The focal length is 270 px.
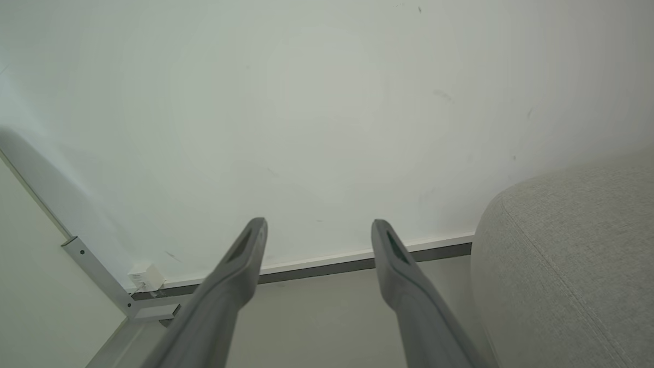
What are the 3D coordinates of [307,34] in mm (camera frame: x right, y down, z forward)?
(-39, -289, 544)

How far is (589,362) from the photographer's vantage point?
0.19 metres

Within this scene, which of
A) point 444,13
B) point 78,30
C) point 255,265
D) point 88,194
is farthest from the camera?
point 88,194

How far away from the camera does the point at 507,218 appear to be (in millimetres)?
347

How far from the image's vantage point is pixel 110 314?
0.74 meters

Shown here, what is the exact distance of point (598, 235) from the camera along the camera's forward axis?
24.7 centimetres

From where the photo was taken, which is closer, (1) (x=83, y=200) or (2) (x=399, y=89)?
(2) (x=399, y=89)

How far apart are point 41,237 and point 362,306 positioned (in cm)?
85.7

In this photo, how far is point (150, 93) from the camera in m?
0.64

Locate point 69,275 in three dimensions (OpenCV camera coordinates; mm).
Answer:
(-708, 247, 679)

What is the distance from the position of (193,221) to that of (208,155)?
0.23 metres

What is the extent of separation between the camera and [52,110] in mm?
686

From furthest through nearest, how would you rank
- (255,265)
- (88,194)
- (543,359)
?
(88,194), (543,359), (255,265)

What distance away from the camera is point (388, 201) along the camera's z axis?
26.74 inches

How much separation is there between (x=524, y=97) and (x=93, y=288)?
3.892ft

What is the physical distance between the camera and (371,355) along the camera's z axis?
54.7 centimetres

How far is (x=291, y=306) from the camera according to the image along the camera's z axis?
74.2cm

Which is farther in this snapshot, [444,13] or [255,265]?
[444,13]

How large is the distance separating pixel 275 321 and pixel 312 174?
0.42 metres

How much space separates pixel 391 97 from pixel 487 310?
0.43 metres

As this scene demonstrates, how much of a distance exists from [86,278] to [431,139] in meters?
1.00

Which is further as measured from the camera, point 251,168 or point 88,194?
point 88,194

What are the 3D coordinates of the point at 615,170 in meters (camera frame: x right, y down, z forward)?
(0.340, -0.016, 0.306)
